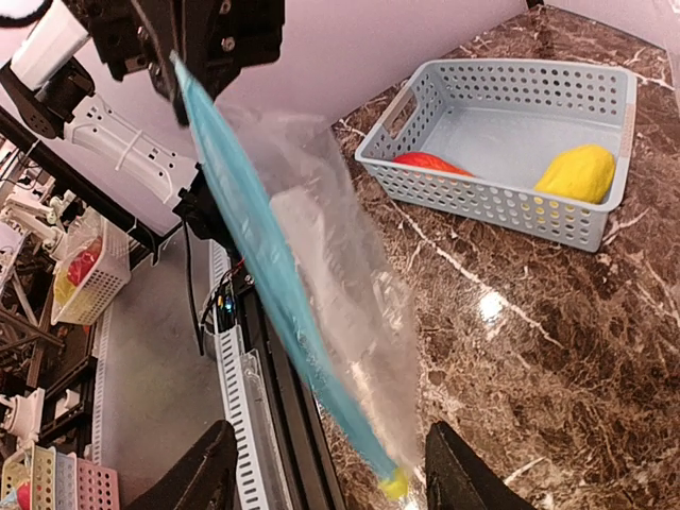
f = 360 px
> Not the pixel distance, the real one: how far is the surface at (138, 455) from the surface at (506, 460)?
51.0 centimeters
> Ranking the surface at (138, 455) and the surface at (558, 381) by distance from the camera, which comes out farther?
The surface at (138, 455)
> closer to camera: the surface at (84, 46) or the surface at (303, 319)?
The surface at (303, 319)
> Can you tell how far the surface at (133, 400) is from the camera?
52.9 centimeters
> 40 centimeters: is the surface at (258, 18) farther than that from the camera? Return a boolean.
False
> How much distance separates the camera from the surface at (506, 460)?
24.4 centimeters
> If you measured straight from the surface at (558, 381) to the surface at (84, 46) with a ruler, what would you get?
79.1 centimeters
